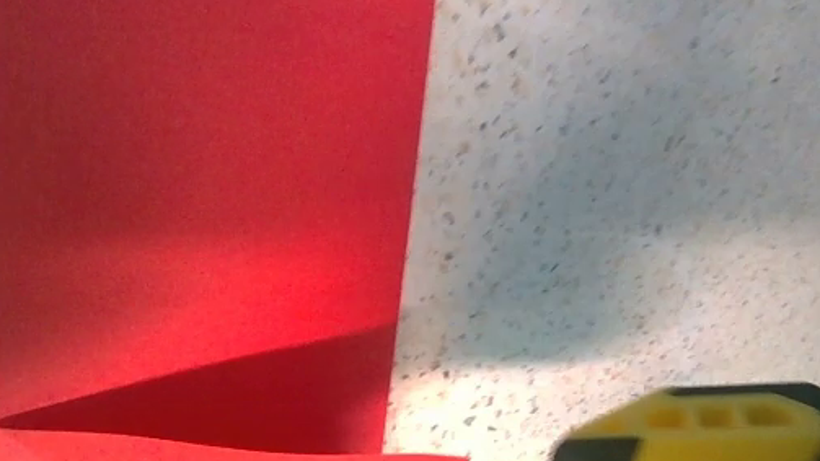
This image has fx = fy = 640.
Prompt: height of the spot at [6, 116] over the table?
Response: 0.0 inches

